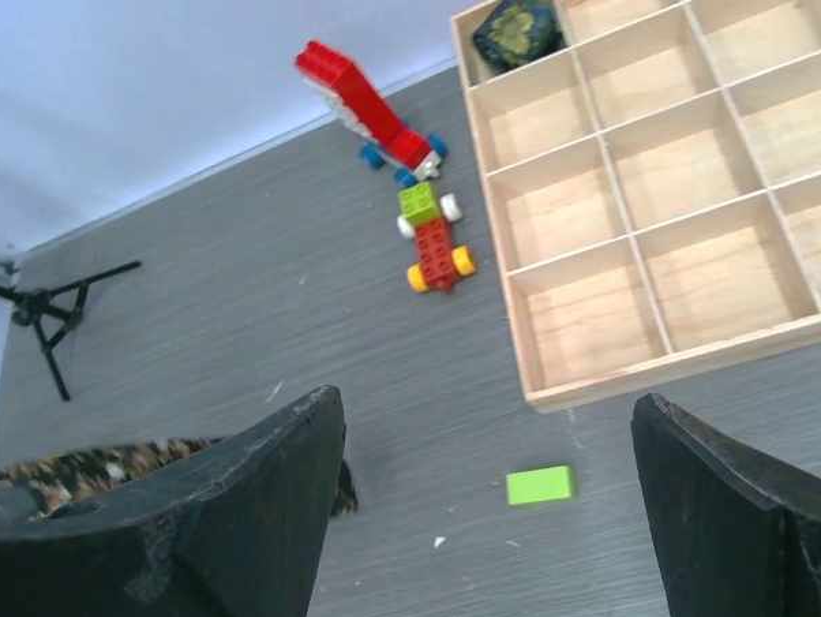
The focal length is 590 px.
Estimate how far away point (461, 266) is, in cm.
54.6
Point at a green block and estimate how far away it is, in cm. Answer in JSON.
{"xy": [419, 204], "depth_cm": 55.9}
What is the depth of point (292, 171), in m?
0.706
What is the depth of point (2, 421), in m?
0.726
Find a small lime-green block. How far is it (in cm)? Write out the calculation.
Location: (540, 485)
Edges: (508, 489), (571, 481)
Span in pixels = sqrt((571 - 508)^2 + (489 - 481)^2) = 64 px
Actual span ≈ 5.1 cm
Distance = focal length * actual span / span in pixels = 590 * 5.1 / 64 = 47.0 cm
